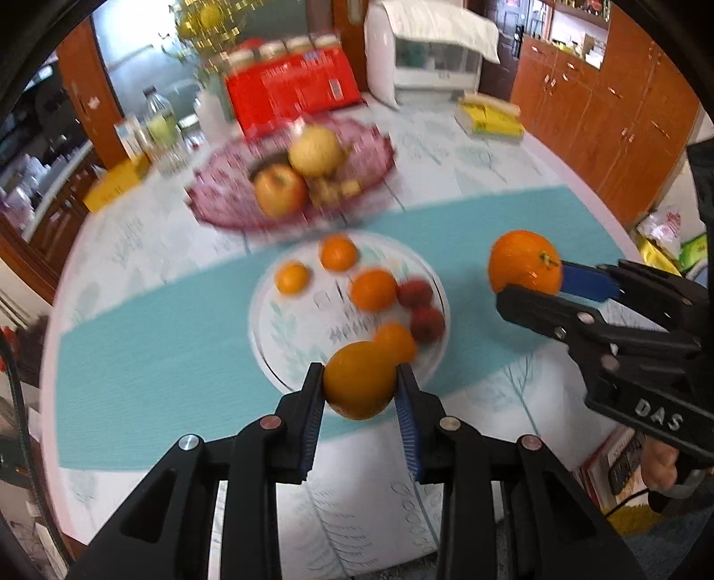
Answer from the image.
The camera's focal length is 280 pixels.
**Question:** Please report the distance between the lens and the red package located at <290, 89>. Answer in a sentence.
**Answer:** The distance between the lens and the red package located at <290, 89> is 0.422 m.

**Question:** Is the separation between the mandarin located at <525, 261> and the camera under 0.051 m?
**Answer:** no

**Question:** Camera distance of the round printed mat located at <286, 330>? Answer in a sentence.
**Answer:** The photo places the round printed mat located at <286, 330> at a depth of 0.265 m.

**Question:** The yellow pear located at <317, 152> or the yellow box located at <489, 121>: which one is farther away from the camera? Answer in a sentence.
**Answer:** In terms of distance to the camera, between the yellow pear located at <317, 152> and the yellow box located at <489, 121> the larger belongs to the yellow box.

**Question:** Tell me which of the apple located at <280, 190> and the spot at <514, 153> is more distant from the lens. Answer in a sentence.
**Answer:** Between the spot at <514, 153> and the apple located at <280, 190>, the one that lies farther from the camera is the spot at <514, 153>.

**Question:** quick q: the spot at <313, 175> under 0.7 m from the cam?
**Answer:** yes

